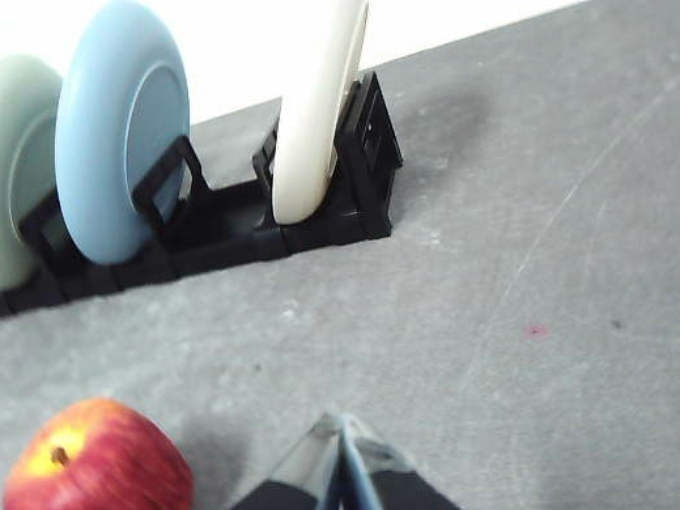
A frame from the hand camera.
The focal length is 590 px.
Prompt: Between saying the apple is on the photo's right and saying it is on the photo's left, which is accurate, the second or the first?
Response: The second.

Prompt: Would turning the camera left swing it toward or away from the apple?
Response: Toward.

